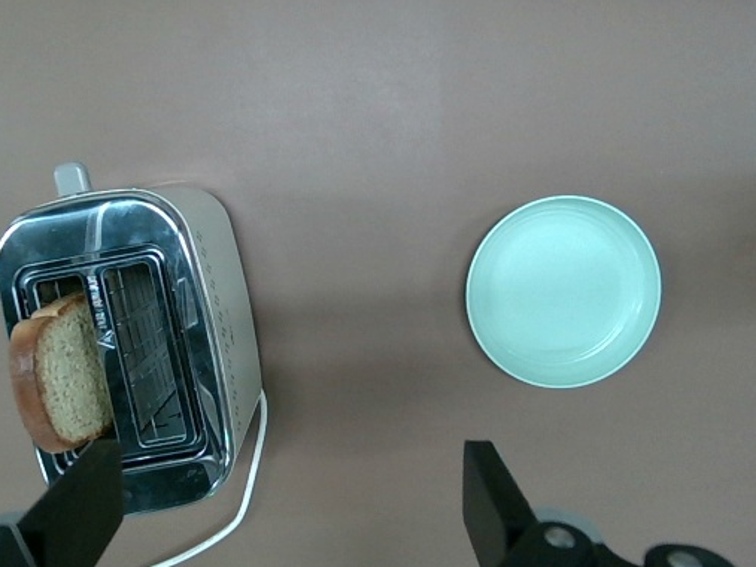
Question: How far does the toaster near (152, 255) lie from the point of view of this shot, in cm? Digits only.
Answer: 42.5

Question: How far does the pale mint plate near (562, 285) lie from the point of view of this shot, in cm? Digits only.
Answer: 60.1

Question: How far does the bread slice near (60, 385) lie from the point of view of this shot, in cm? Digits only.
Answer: 40.7

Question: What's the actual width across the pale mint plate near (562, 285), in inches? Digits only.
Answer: 7.7

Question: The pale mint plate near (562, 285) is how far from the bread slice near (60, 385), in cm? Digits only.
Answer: 47.8

